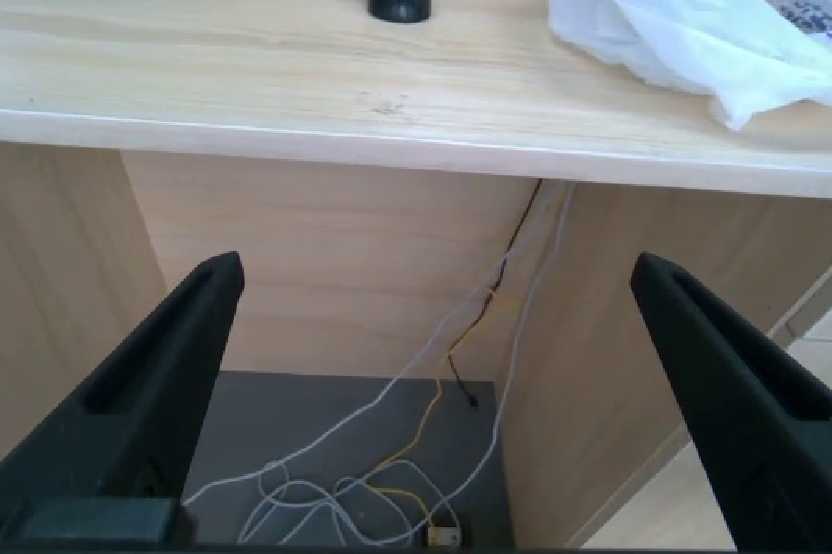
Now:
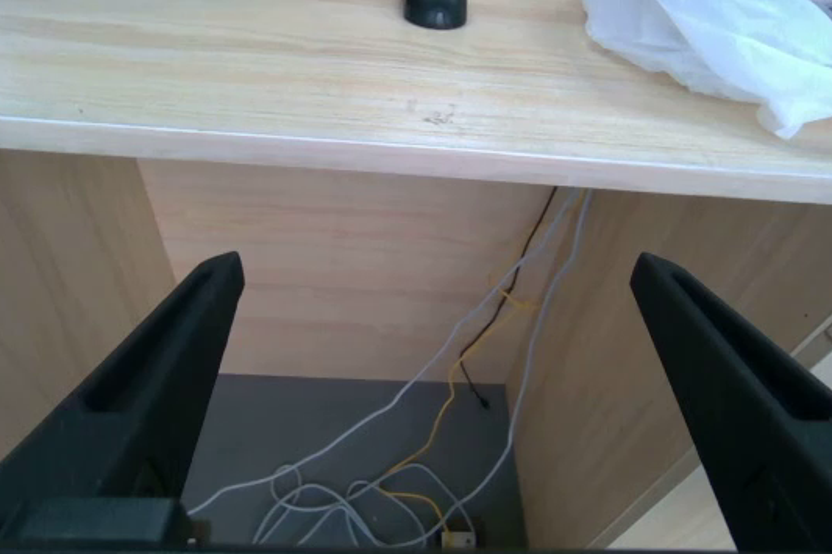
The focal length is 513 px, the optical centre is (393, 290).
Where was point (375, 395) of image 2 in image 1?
[362, 392]
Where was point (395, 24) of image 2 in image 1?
[358, 17]
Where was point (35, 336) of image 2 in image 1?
[13, 329]
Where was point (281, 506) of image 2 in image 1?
[268, 502]
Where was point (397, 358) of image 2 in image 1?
[385, 355]
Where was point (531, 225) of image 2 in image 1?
[515, 222]
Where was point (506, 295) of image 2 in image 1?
[491, 292]
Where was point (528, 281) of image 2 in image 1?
[513, 278]
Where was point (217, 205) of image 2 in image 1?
[202, 201]
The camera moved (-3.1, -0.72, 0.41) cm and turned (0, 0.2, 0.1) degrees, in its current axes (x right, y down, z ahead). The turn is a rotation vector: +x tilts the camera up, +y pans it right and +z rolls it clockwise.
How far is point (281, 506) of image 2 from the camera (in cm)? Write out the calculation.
In image 1: (268, 502)
Lens distortion: small
Corrected for the turn = (268, 502) rotated by (0, -0.2, -0.1) degrees = (266, 502)
Disparity in x = 266 − 281 = -15 px
Pixels from centre = 266 − 393 = -127 px
Depth = (focal length × move right − pixels from centre × move ahead) ÷ disparity = (513 × (-3.1) − (-127) × 0.41) ÷ (-15) = (-1590.3 − (-52.07)) ÷ (-15) = -1538.23 ÷ (-15) = 102.5 cm
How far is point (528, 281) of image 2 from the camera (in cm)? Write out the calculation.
In image 1: (513, 278)
Lens distortion: small
Corrected for the turn = (513, 278) rotated by (0, -0.2, -0.1) degrees = (511, 278)
Disparity in x = 511 − 528 = -17 px
Pixels from centre = 511 − 393 = 118 px
Depth = (focal length × move right − pixels from centre × move ahead) ÷ disparity = (513 × (-3.1) − 118 × 0.41) ÷ (-17) = (-1590.3 − 48.38) ÷ (-17) = -1638.68 ÷ (-17) = 96.4 cm
